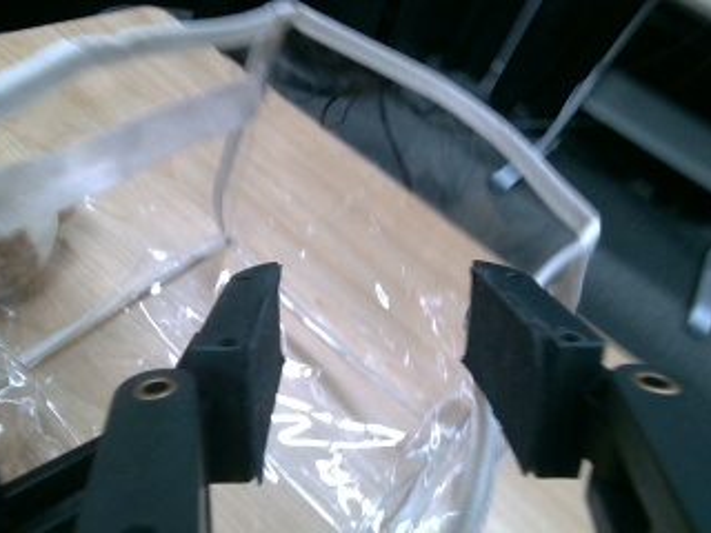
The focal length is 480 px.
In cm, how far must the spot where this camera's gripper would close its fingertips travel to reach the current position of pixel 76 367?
27.0

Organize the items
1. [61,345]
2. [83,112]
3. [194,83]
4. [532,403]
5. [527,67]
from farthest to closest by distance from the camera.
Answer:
[527,67]
[194,83]
[83,112]
[61,345]
[532,403]

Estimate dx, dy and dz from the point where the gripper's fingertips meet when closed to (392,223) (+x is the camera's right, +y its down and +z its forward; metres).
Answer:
(0.031, -0.049, 0.361)

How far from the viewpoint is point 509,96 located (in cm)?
197.3

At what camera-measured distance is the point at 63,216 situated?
0.361 meters

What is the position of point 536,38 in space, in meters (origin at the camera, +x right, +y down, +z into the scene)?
(0.664, -0.839, 1.795)

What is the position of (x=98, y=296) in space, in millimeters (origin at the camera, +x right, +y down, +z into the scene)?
(-181, 21, 332)

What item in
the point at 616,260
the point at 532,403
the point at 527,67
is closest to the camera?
the point at 532,403

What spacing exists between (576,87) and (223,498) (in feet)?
6.455

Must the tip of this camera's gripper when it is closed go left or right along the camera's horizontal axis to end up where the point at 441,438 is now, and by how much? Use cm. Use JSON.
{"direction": "right", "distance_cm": 5.7}

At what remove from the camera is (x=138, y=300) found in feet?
1.120

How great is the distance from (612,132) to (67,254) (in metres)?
2.055

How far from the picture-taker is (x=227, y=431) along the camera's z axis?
7.3 cm

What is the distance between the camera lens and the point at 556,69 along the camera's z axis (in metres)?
1.880

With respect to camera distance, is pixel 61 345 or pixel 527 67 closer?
pixel 61 345

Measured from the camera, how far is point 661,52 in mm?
1622

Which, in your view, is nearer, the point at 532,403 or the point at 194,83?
the point at 532,403

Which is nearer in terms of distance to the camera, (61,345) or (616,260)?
(61,345)

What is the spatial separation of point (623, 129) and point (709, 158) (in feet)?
0.937

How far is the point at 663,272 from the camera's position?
5.518ft

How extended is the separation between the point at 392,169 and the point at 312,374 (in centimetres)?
130.0

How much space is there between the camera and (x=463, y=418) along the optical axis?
1.195 ft

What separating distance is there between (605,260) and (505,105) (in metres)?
0.777

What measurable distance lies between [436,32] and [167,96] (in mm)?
1717

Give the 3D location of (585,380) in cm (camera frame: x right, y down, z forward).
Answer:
(3.4, 1.7, 7.3)

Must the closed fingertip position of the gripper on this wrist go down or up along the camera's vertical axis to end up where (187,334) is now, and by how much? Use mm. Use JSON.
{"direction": "down", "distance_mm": 42}

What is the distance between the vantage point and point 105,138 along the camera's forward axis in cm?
22.5
